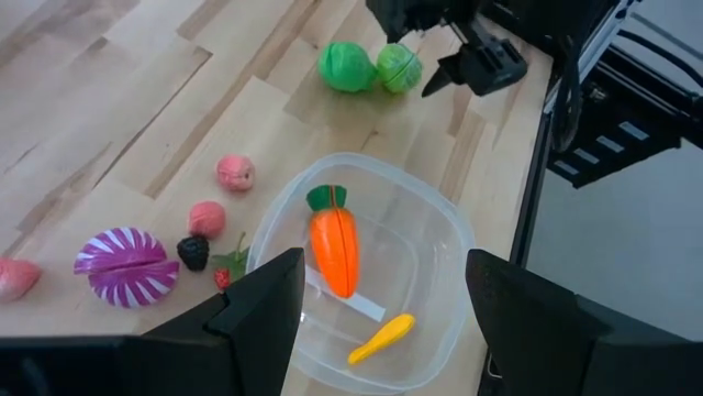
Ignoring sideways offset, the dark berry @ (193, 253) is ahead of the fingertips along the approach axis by 14.1 centimetres.
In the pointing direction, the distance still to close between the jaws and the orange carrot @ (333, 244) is 15.3 centimetres.
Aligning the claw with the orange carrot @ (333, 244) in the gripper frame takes 2.7 centimetres to the left and 7.2 centimetres down.
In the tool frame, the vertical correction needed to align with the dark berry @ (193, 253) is 7.3 centimetres down.
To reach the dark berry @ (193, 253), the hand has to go left.
